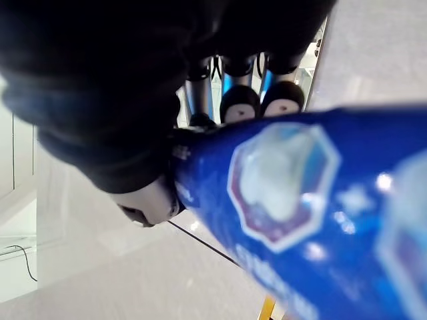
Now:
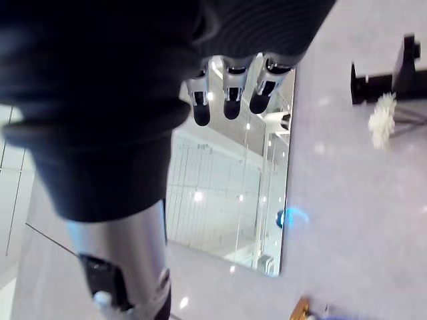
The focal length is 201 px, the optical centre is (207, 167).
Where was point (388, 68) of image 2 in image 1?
out of view
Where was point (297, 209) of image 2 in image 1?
hidden
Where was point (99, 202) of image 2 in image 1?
on the gripper
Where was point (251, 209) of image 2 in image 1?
hidden
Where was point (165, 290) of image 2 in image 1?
on the gripper
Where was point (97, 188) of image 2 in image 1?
on the gripper
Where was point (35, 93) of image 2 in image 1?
on the gripper
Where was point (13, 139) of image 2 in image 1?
on the gripper
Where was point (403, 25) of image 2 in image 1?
out of view
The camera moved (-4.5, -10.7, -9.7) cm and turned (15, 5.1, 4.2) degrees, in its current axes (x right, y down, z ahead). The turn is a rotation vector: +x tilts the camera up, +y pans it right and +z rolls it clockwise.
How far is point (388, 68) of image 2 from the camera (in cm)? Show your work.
In image 1: out of view, so can't triangulate
Depth ≈ 40.9 cm
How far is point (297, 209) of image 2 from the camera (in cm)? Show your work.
In image 1: hidden, so can't triangulate
Depth ≈ 47.8 cm
